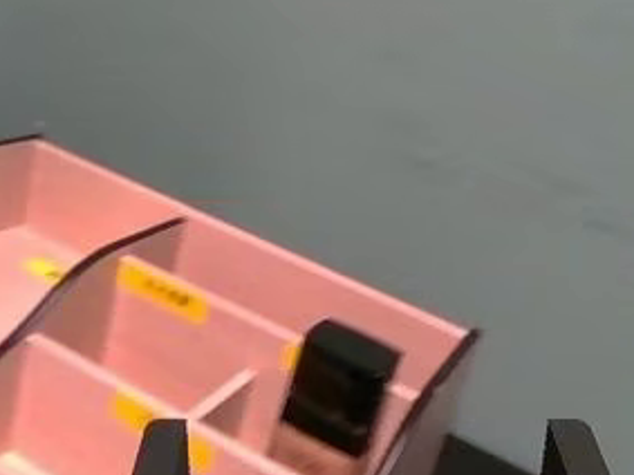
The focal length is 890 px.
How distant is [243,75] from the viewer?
2.009ft

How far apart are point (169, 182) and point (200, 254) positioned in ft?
0.67

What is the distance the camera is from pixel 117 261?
16.64 inches

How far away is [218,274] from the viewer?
1.545 feet

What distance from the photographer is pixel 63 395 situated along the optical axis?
38.2cm

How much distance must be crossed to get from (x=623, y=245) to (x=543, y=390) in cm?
11.0

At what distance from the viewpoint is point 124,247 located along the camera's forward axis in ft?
1.39

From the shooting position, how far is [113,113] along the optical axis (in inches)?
26.44

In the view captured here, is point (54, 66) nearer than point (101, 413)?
No

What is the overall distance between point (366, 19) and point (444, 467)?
286 millimetres

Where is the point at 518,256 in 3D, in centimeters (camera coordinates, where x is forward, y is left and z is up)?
(55.4, -12.6, -1.1)

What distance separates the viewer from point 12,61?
0.70 m

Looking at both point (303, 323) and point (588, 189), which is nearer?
point (303, 323)

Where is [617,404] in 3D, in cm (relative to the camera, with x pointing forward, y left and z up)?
(54.9, -18.5, -10.2)

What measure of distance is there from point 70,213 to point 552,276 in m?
0.29

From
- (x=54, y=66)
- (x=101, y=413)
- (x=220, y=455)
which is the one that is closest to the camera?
(x=220, y=455)

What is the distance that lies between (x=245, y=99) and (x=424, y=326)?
0.26m

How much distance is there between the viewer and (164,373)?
1.421ft

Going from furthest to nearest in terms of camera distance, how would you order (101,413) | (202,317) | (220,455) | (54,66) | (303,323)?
(54,66)
(303,323)
(202,317)
(101,413)
(220,455)

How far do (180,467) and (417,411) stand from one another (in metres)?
0.20

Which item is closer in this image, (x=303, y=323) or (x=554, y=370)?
(x=303, y=323)

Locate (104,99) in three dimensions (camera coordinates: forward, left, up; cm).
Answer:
(67.3, 16.3, 10.6)

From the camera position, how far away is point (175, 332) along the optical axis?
0.42 meters
